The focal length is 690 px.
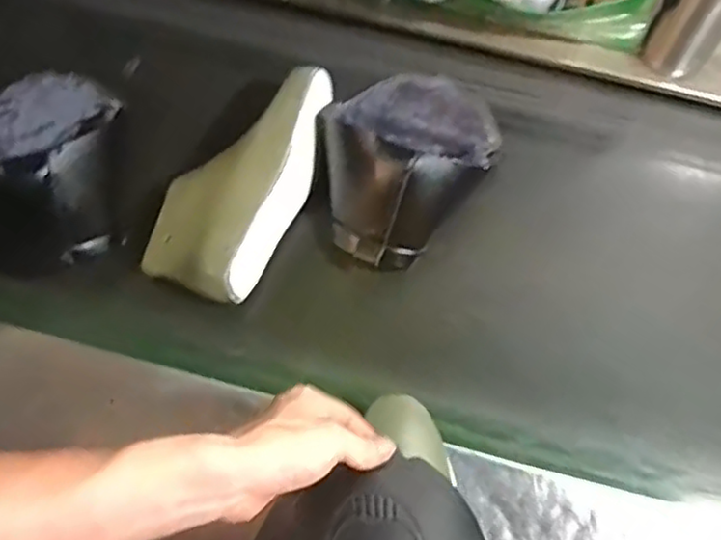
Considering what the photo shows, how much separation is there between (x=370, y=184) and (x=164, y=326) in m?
0.27

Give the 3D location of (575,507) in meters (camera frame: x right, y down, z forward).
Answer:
(0.188, 0.208, 0.599)

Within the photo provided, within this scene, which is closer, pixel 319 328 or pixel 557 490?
pixel 557 490

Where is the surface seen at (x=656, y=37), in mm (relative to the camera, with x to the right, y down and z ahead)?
(351, -276, 812)

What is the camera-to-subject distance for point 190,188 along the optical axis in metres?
0.68

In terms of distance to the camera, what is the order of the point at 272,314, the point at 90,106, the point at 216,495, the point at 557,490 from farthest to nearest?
1. the point at 90,106
2. the point at 272,314
3. the point at 557,490
4. the point at 216,495

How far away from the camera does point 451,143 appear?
2.557 feet

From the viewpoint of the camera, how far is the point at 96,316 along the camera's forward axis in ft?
2.46

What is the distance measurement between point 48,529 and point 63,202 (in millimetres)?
362

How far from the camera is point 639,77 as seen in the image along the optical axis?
0.85m

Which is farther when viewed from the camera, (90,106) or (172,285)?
(90,106)

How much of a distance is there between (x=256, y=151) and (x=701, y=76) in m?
0.56

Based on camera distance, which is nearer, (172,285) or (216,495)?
(216,495)

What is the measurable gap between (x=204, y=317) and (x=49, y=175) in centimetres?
20.4

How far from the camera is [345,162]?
0.68m

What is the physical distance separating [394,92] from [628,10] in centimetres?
27.8

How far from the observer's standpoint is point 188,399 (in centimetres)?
61.3

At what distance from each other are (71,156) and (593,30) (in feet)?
1.93

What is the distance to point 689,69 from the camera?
0.83 metres

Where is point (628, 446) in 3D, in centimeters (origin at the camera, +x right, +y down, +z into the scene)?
(25.7, 17.0, 65.6)

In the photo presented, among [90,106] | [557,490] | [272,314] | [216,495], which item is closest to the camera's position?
[216,495]

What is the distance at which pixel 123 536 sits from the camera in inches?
15.05

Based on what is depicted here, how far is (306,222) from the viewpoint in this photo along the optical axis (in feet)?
2.43
